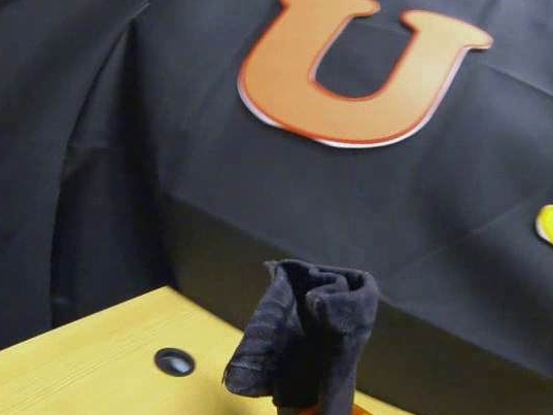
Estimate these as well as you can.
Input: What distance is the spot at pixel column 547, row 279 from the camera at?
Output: 27.7 centimeters
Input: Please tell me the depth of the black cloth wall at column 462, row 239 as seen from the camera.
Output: 32.3 centimeters
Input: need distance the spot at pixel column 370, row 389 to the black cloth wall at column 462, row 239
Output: 27.7 centimeters
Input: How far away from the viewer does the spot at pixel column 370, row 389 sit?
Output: 38.5 centimeters
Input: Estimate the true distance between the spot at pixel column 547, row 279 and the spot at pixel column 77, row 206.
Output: 71.8 centimeters
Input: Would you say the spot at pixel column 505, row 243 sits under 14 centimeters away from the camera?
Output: no
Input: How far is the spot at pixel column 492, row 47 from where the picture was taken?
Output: 31.2 centimeters
